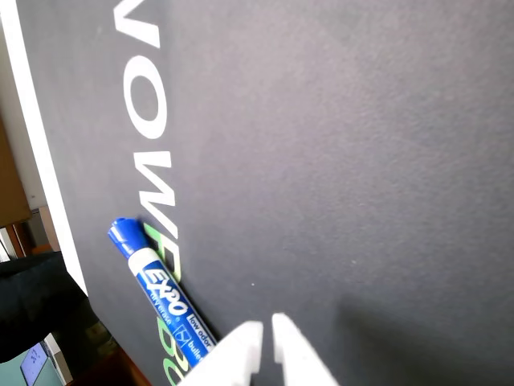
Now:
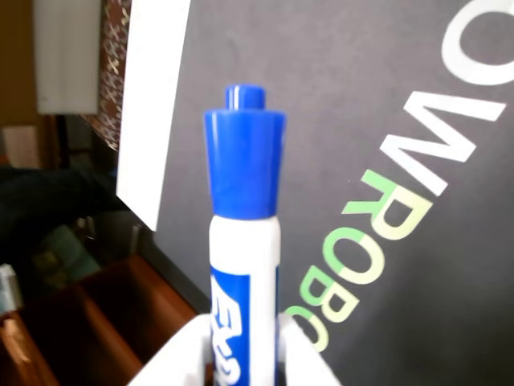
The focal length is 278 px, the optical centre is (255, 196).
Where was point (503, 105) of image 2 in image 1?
[168, 145]
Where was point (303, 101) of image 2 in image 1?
[100, 170]
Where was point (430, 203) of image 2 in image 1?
[178, 241]
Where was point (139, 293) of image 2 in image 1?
hidden
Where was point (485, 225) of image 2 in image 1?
[207, 254]
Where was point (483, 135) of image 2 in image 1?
[172, 174]
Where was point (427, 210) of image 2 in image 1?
[180, 247]
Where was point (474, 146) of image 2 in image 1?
[173, 185]
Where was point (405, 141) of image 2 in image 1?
[147, 189]
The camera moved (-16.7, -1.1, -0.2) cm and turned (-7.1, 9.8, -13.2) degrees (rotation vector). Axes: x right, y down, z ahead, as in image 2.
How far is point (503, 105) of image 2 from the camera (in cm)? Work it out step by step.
Same point in image 1: (168, 145)
Lens distortion: small
Corrected for the turn = (168, 145) rotated by (7.1, -9.8, 13.2) degrees = (128, 77)
Parallax in x = 128 − 503 = -375 px
Pixels from centre = 128 − 255 = -127 px
Depth = (focal length × move right − pixels from centre × move ahead) ÷ parallax = (278 × (-16.7) − (-127) × (-0.2)) ÷ (-375) = (-4642.6 − 25.4) ÷ (-375) = -4668 ÷ (-375) = 12.4 cm
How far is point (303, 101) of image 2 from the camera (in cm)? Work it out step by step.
Same point in image 1: (100, 170)
Lens distortion: small
Corrected for the turn = (100, 170) rotated by (7.1, -9.8, 13.2) degrees = (41, 83)
Parallax in x = 41 − 303 = -262 px
Pixels from centre = 41 − 255 = -214 px
Depth = (focal length × move right − pixels from centre × move ahead) ÷ parallax = (278 × (-16.7) − (-214) × (-0.2)) ÷ (-262) = (-4642.6 − 42.8) ÷ (-262) = -4685.4 ÷ (-262) = 17.9 cm
